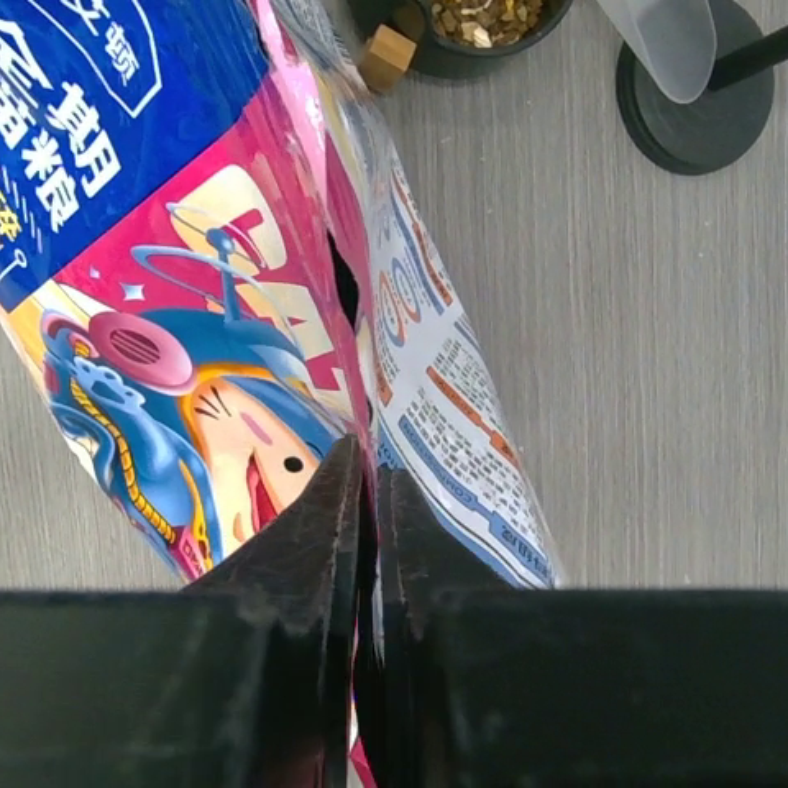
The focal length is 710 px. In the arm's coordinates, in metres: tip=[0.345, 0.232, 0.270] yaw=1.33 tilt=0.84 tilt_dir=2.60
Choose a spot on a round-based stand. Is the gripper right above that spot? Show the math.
Round-based stand: at (695, 138)
Where the gripper would land: (233, 387)
Error right in the image ≈ 0.282 m
Error up in the image ≈ 0.154 m
Image right, in the arm's axes = (cos(yaw), sin(yaw)) = (cos(1.33), sin(1.33)) = (0.238, 0.971)
Image up, in the arm's axes = (-sin(yaw), cos(yaw)) = (-0.971, 0.238)
Move = error right × image right + error up × image up = 0.282 × (0.238, 0.971) + 0.154 × (-0.971, 0.238) = (-0.082, 0.310) m
Target = tip + move = (0.345, 0.232) + (-0.082, 0.310) = (0.263, 0.542) m
Distance to move = √((-0.082)² + 0.310²) = 0.321 m
Lined up (within 0.02 m)? 0.321 ≥ 0.02, so no
